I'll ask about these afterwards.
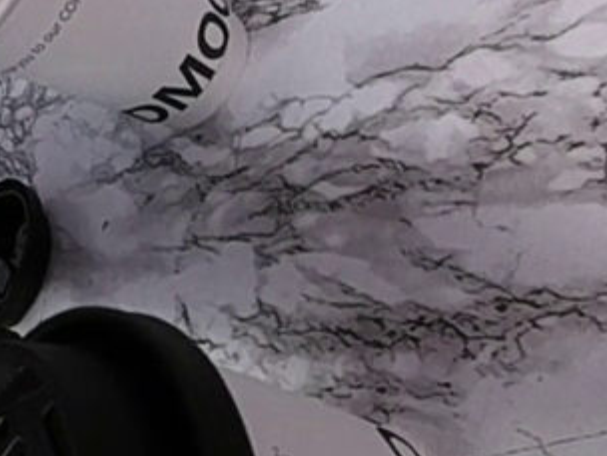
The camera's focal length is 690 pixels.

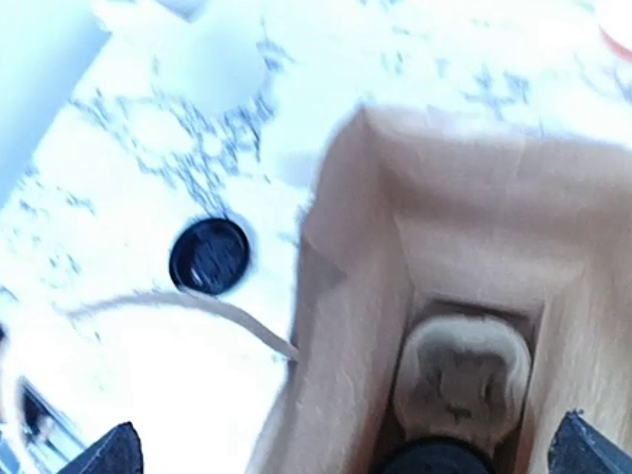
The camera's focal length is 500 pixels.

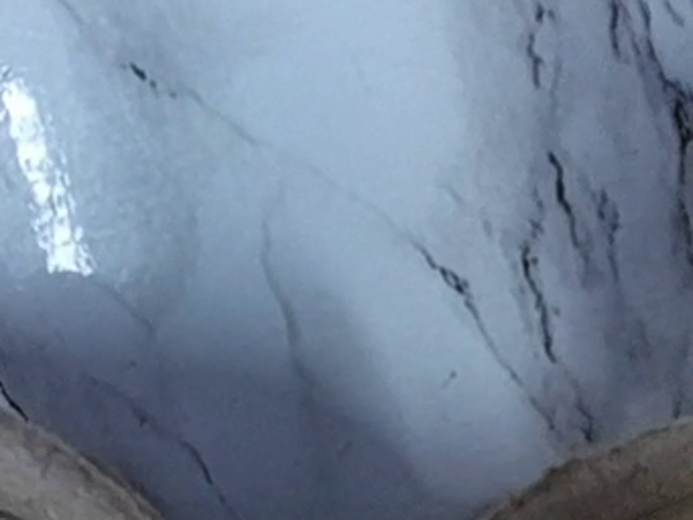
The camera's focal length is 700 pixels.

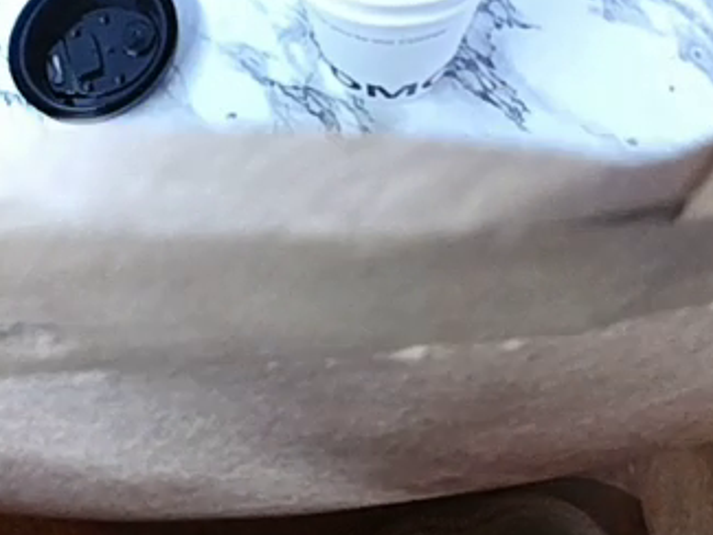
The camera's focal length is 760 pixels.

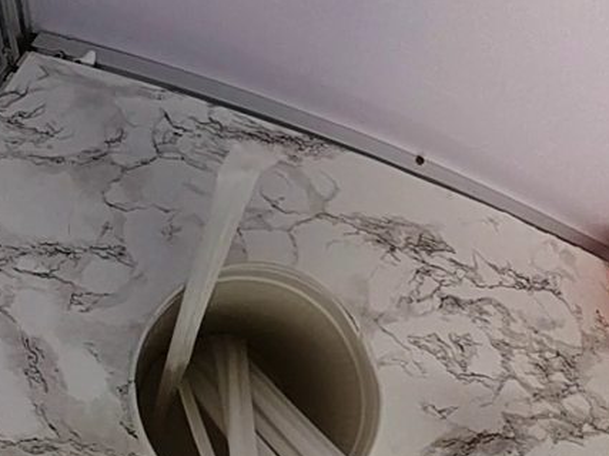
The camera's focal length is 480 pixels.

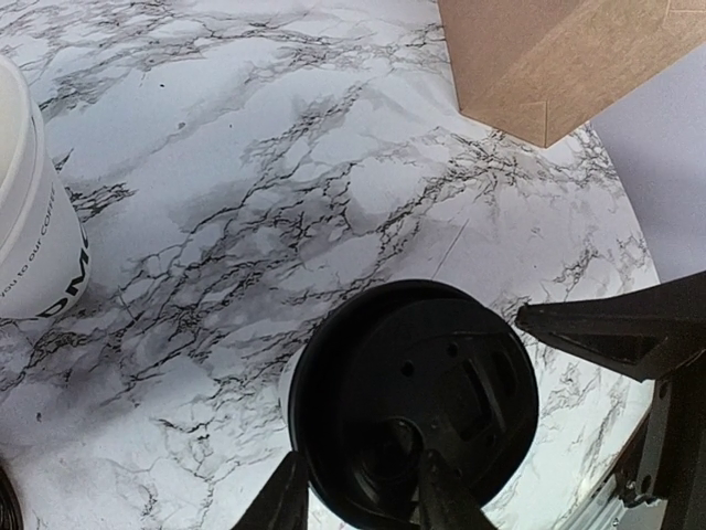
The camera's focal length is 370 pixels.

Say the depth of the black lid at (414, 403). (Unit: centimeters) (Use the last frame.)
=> 9.9cm.
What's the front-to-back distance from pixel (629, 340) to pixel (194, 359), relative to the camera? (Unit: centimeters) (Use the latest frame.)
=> 6.2cm.
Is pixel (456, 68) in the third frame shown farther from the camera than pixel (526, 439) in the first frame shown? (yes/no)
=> No.
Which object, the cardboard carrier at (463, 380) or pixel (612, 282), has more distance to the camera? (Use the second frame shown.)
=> The cardboard carrier at (463, 380).
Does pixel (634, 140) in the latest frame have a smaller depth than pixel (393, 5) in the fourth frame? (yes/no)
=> No.
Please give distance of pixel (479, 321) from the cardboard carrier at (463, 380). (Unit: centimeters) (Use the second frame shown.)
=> 5.5cm.
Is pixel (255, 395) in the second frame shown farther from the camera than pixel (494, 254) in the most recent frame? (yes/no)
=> Yes.
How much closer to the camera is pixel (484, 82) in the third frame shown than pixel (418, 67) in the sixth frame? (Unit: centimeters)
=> 21.8cm.
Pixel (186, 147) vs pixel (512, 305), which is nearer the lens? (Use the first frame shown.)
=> Pixel (512, 305).
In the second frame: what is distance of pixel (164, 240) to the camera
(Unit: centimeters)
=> 54.5cm.
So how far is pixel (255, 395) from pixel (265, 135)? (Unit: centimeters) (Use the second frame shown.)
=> 28.3cm.
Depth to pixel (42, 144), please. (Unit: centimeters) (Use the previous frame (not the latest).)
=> 35.3cm.
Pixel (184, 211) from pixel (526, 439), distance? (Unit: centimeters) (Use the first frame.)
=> 17.0cm.
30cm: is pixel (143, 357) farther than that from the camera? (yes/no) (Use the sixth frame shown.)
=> No.
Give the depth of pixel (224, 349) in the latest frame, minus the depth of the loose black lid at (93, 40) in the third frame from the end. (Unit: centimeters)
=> -17.0cm.
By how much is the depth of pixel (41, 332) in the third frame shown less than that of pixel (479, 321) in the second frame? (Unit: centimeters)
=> 31.7cm.
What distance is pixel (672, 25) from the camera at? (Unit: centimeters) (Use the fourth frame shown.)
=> 37.0cm.
